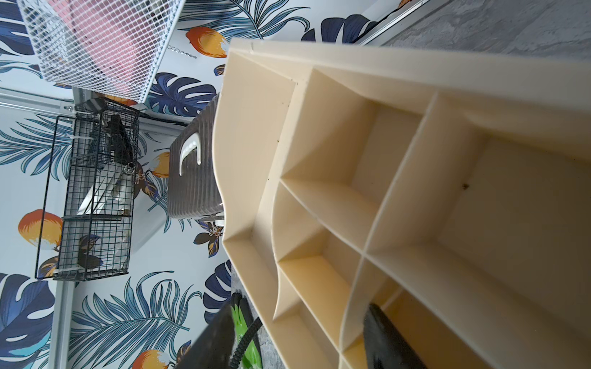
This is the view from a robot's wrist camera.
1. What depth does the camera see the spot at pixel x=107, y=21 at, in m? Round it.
0.24
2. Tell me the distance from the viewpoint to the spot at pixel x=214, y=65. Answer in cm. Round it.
53
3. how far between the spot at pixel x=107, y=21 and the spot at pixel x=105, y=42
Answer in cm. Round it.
3
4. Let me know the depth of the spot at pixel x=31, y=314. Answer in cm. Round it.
53
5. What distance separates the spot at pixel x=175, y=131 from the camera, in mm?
767
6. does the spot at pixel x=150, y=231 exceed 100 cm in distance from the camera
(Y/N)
N
